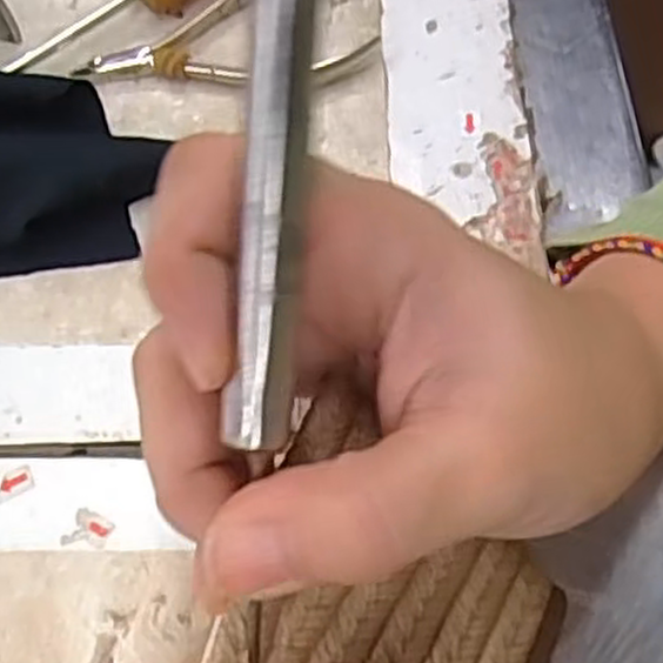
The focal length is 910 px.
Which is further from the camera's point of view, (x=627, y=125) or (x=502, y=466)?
(x=627, y=125)

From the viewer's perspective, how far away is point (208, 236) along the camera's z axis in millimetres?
153

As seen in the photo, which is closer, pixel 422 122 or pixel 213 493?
pixel 213 493

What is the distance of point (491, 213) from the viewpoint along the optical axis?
0.276m

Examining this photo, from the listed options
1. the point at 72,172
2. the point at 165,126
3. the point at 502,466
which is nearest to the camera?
the point at 502,466

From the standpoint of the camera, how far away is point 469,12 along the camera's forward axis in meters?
0.309

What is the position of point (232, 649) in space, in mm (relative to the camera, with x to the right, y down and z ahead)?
(-18, 58, 176)

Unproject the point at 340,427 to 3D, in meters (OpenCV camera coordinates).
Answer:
(0.002, 0.021, 0.204)

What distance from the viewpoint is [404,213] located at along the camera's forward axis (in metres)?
0.169

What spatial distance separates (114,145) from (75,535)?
11.4 cm

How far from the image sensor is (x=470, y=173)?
28.2 centimetres

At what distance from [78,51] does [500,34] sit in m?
0.146

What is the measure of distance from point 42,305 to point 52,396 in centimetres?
3.0

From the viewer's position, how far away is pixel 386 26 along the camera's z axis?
0.305m

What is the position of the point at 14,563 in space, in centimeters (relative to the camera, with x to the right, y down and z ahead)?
(-8.2, 5.9, 24.3)

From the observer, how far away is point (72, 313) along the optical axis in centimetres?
27.1

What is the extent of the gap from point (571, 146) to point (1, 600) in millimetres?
219

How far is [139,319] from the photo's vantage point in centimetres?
26.9

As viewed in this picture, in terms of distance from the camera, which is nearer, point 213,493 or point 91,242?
point 213,493

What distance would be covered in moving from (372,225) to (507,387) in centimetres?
3.8

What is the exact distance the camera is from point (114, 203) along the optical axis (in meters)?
0.273

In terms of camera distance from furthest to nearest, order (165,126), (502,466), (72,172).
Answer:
(165,126) → (72,172) → (502,466)
